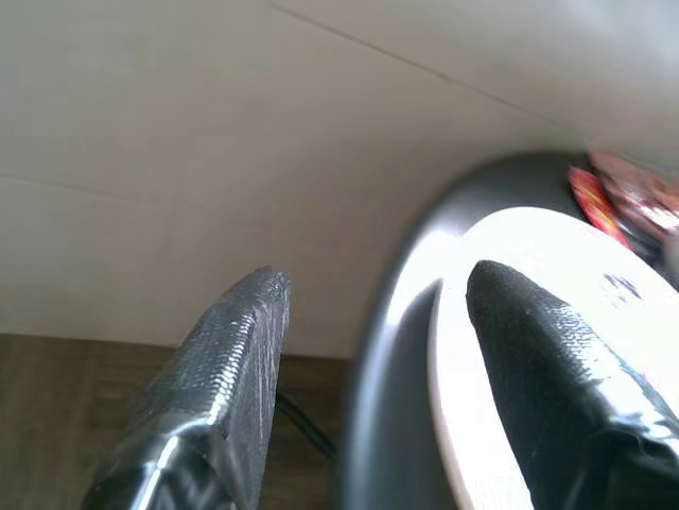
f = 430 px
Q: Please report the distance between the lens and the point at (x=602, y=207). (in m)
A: ~0.361m
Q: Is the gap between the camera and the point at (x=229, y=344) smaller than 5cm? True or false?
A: False
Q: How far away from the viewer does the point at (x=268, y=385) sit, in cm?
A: ~7.8cm
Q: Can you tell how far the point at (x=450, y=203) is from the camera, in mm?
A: ~267mm
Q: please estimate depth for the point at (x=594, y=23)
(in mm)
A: ~300mm
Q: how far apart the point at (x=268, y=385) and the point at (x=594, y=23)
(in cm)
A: ~34.5cm
